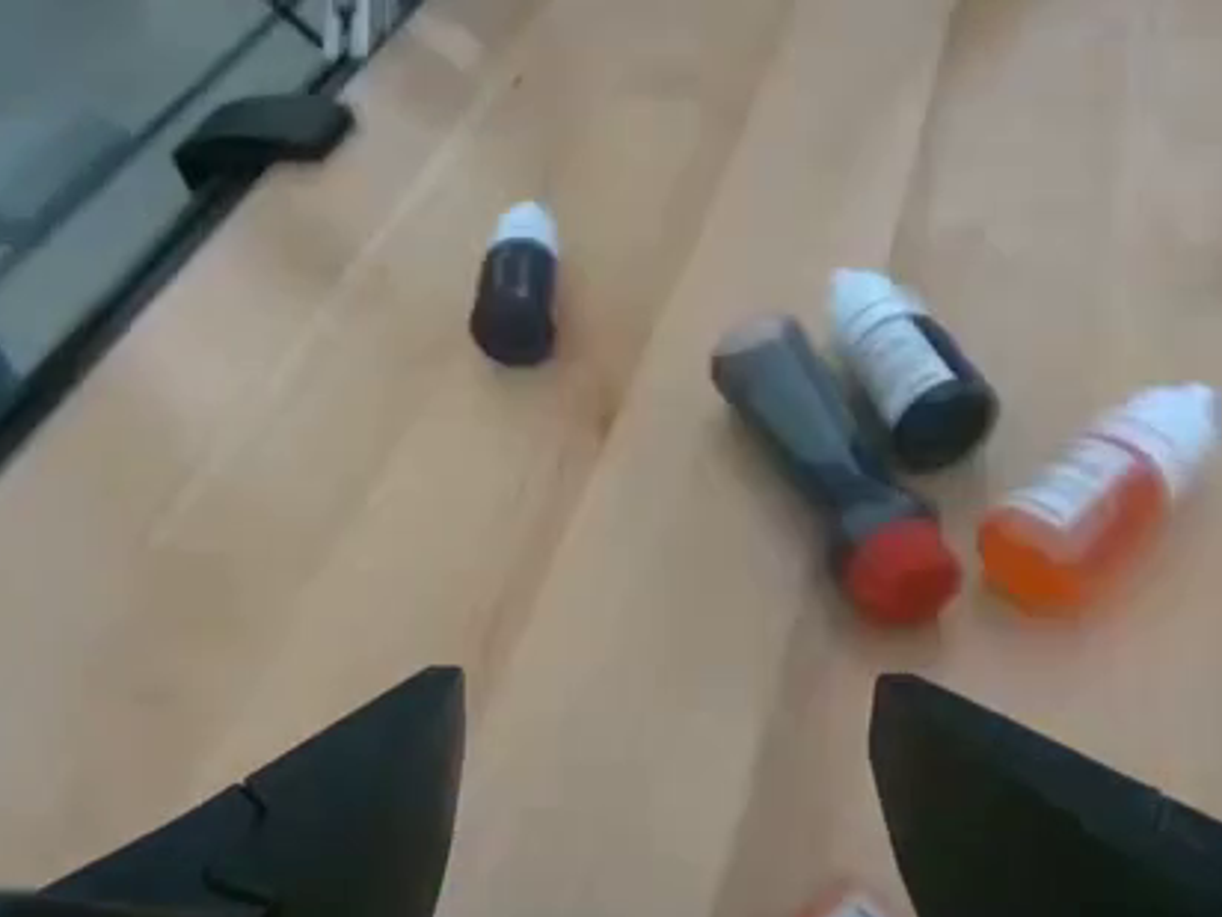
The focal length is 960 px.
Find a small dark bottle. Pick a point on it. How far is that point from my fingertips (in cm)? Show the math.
Where the fingertips would meet: pixel (690, 703), depth: about 10.9 cm
Small dark bottle: pixel (517, 289), depth: about 21.7 cm
Ahead = object depth - fingertip depth = 21.7 - 10.9 = 10.8 cm
Right of the fingertips: about -2.8 cm
Down from the fingertips: about -7.5 cm
Total distance = sqrt(ahead^2 + right^2 + down^2) = sqrt(10.8^2 + (-2.8)^2 + (-7.5)^2) = 13.4 cm
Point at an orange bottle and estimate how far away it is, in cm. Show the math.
Position in the image: (1092, 497)
Edges: (1068, 447), (1149, 546)
Size in the image = sqrt((1149 - 1068)^2 + (546 - 447)^2) = 128 px
Actual size: about 2.0 cm
Distance = focal length * actual size / size in the image = 960 * 2.0 / 128 = 15.0 cm
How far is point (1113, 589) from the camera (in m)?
0.15
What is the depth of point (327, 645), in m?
0.18
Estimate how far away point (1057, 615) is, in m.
0.15
